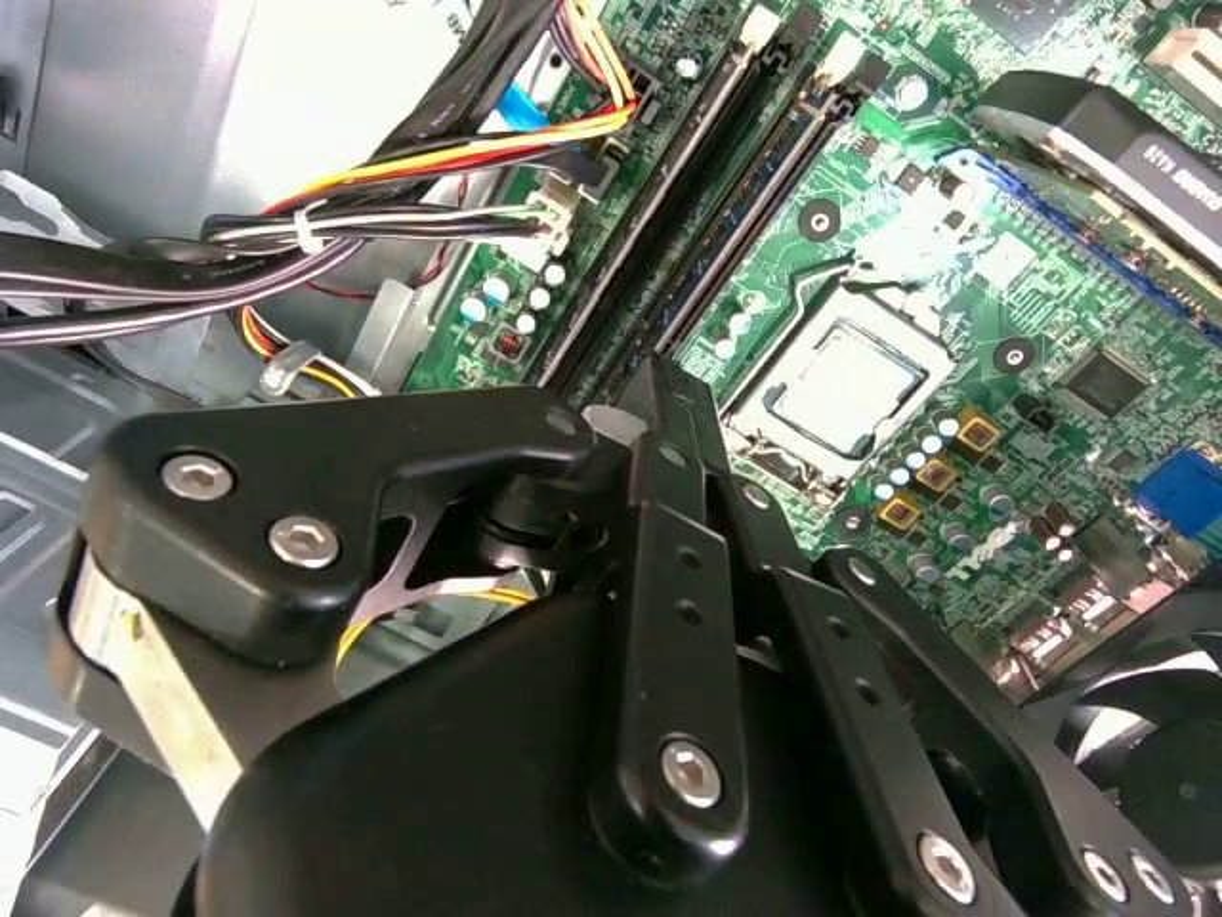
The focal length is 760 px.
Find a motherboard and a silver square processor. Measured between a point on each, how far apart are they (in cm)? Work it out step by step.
Motherboard: pixel (919, 228), depth ≈ 21.4 cm
Silver square processor: pixel (860, 367), depth ≈ 23.1 cm
Difference in the image plane ≈ 4.0 cm
Depth difference = 23.1 - 21.4 = 1.7 cm
Distance = √(difference in the image plane² + depth difference²) = √(4.0² + 1.7²) = 4.3 cm
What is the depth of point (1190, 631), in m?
0.203
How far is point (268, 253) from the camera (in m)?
0.176
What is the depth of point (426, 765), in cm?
6.3
